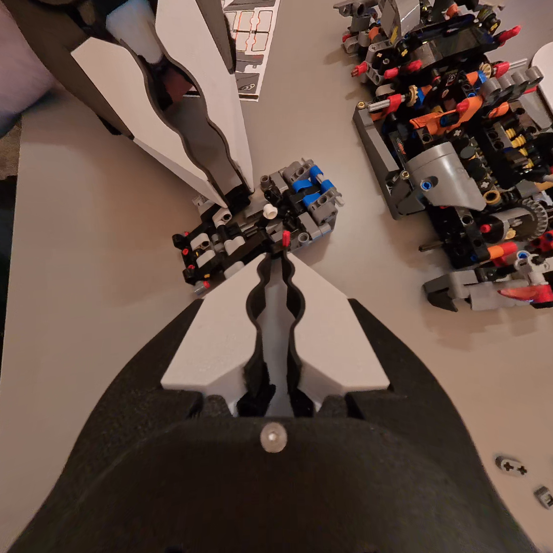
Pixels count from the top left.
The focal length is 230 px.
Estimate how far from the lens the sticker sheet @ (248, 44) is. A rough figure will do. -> 0.23 metres
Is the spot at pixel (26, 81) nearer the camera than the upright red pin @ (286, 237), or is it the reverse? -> The upright red pin @ (286, 237)
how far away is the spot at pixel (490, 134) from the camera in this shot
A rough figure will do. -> 0.15 metres
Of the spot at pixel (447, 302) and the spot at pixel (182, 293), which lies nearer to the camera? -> The spot at pixel (447, 302)
